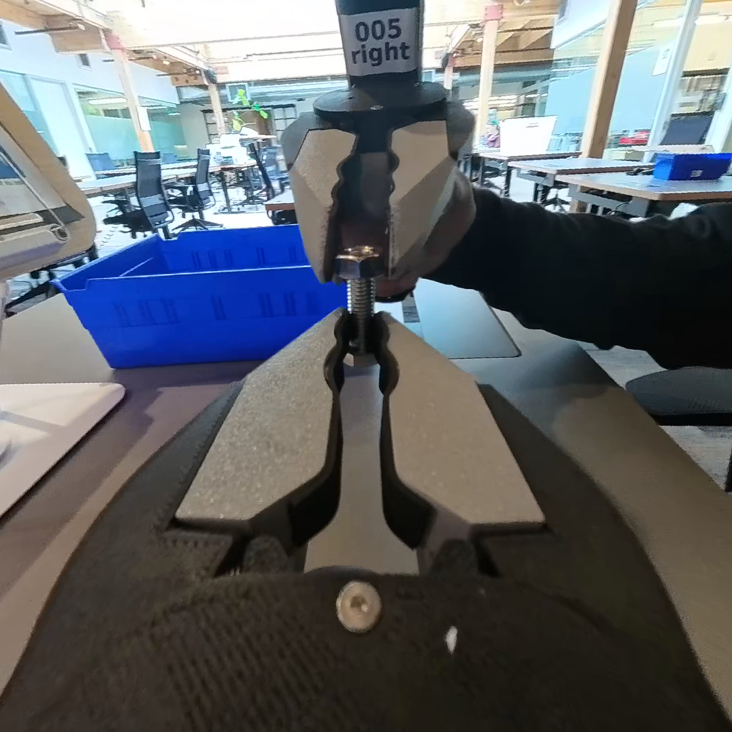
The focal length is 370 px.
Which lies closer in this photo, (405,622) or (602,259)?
(405,622)

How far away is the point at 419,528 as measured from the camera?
73 mm

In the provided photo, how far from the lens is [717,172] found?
1971mm

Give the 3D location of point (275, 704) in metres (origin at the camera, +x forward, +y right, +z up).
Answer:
(0.044, -0.010, -0.038)

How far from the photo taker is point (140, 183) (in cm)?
312.3

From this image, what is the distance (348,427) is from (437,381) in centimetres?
21.0

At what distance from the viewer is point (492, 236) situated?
0.870 feet

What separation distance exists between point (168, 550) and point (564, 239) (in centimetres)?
30.7

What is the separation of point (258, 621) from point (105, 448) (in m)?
0.307

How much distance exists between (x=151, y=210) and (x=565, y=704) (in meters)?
4.101

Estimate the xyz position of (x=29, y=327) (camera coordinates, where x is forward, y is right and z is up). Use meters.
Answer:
(0.505, -0.462, 0.055)

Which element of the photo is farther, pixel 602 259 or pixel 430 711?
pixel 602 259

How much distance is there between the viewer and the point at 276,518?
67 mm

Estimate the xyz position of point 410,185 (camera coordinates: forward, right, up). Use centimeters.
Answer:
(13.0, 1.6, 6.5)

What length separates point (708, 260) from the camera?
0.912 ft

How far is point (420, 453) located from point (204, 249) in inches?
21.02

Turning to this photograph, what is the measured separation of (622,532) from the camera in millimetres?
64

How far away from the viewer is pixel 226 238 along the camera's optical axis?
51.0 centimetres

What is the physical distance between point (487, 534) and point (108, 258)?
484 millimetres

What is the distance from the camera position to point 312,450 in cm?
7.8
